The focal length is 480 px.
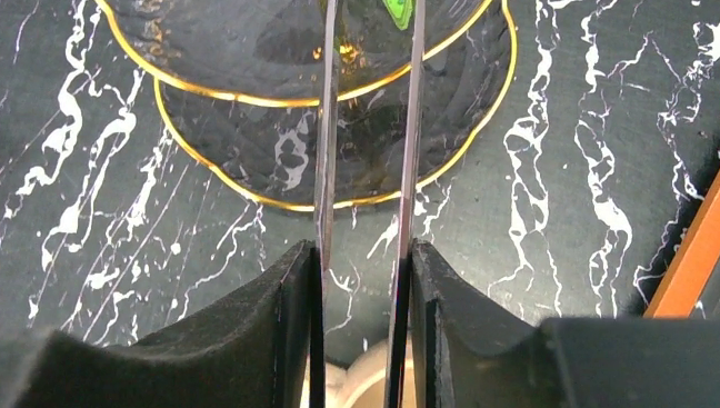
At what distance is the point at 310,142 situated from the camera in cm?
33.5

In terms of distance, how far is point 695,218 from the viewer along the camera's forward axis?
0.285 m

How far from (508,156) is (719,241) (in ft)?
0.442

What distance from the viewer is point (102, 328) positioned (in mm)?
326

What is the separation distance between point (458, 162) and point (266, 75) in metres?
0.160

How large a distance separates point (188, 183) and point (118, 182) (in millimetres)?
51

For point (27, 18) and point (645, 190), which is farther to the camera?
point (27, 18)

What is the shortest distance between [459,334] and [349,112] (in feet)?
0.909

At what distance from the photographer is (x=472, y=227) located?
0.314 metres

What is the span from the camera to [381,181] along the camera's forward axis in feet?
1.054

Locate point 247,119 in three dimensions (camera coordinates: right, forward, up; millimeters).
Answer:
(-79, 343, 60)

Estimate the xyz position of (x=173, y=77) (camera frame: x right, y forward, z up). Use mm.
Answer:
(-75, 196, 51)

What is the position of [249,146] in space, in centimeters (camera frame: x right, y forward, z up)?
(-7.7, 34.0, 4.0)

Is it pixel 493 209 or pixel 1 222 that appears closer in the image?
pixel 493 209

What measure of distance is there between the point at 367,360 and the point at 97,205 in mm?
227

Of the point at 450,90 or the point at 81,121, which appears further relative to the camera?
the point at 81,121

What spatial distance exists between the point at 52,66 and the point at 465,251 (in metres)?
0.332

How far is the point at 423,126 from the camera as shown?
1.060 ft

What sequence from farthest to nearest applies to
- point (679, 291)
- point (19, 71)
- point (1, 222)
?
point (19, 71) → point (1, 222) → point (679, 291)

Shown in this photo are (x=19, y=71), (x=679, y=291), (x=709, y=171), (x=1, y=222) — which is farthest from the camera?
(x=19, y=71)

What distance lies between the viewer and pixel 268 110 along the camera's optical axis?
34.3 centimetres

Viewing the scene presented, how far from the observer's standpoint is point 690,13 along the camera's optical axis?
0.327 metres

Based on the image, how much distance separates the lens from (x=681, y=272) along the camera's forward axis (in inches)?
10.72
